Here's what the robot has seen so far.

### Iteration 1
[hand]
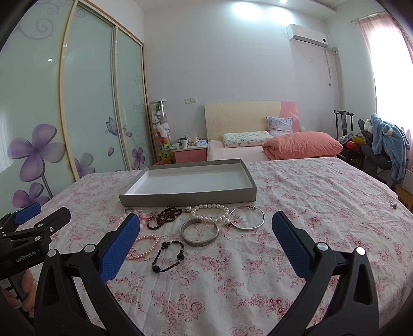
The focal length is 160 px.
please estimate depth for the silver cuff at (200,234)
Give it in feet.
0.8 ft.

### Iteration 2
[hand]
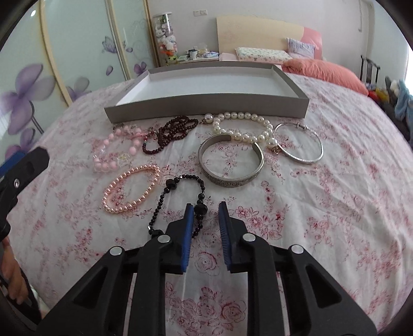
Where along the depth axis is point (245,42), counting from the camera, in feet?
5.1 ft.

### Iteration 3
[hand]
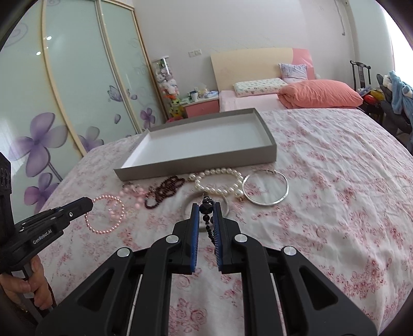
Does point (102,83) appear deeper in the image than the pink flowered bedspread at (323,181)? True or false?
True.
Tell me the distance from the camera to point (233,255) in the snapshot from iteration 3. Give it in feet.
0.2 ft.

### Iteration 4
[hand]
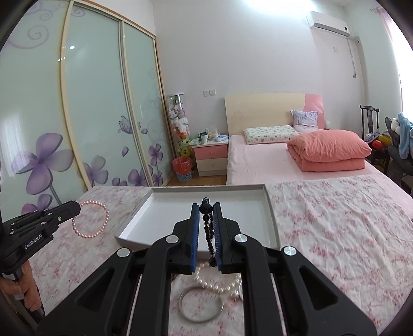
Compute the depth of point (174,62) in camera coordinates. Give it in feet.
6.4 ft.
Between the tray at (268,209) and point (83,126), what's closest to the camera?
The tray at (268,209).
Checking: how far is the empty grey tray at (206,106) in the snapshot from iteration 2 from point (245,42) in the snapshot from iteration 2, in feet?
6.8 ft.
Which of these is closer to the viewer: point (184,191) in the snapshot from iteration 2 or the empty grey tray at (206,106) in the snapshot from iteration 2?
Point (184,191) in the snapshot from iteration 2.

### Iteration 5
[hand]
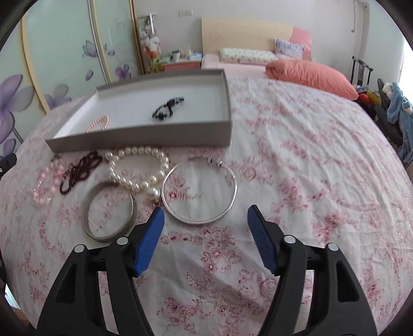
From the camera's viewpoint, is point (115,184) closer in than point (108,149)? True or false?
True.
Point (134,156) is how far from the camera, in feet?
0.6 ft.
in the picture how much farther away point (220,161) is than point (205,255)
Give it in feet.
0.2 ft.
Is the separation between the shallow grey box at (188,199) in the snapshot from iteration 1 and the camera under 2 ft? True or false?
True.
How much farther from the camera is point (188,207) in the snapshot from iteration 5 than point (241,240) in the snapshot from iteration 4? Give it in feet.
0.2 ft.
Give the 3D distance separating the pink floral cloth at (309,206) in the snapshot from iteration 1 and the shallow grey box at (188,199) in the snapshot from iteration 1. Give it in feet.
0.9 ft.
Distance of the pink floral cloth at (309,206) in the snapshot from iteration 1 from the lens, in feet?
0.9 ft.
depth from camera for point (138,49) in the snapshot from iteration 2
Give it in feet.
4.4 ft.
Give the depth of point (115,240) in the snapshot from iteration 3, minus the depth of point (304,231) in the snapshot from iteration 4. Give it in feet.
-0.2 ft.
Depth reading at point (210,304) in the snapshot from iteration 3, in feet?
0.4 ft.
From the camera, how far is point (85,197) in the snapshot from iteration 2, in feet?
0.5 ft.
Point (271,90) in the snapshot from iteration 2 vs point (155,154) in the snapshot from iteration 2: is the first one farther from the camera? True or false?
True.
